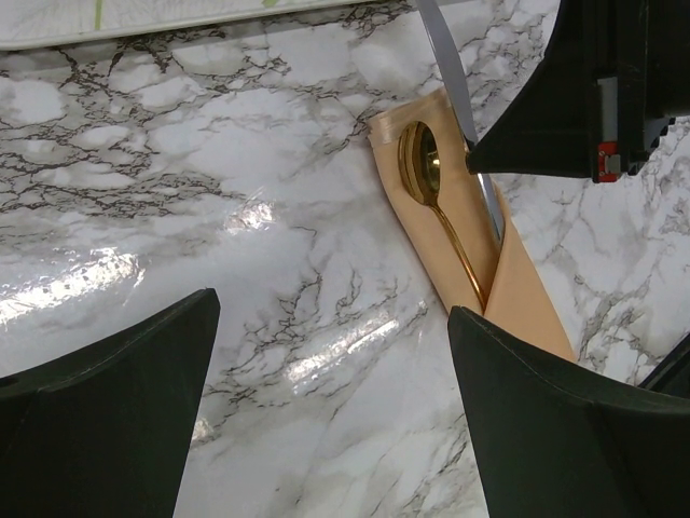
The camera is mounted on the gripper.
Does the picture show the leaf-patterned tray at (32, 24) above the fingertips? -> Yes.
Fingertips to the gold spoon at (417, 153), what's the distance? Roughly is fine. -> 6 in.
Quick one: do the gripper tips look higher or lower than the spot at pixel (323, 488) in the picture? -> Higher.
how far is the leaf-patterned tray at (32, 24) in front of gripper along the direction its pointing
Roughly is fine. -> 5 in.
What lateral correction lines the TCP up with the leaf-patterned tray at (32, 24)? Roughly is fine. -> Left by 6 in.
